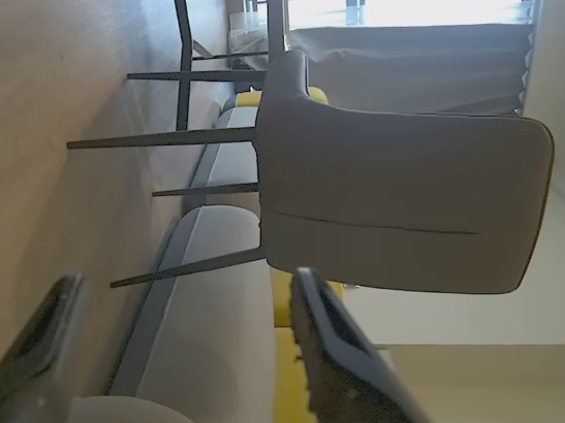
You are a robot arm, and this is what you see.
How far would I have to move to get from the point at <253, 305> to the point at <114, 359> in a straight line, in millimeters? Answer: 421 mm or so.
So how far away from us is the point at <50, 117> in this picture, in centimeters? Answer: Somewhere near 97.7 cm.
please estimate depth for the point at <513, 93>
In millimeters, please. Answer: 3986 mm or so.
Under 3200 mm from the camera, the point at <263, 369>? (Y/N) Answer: Y.
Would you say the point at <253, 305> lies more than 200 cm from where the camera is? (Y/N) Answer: N.
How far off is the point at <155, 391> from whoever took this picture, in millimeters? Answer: About 1114 mm from the camera.
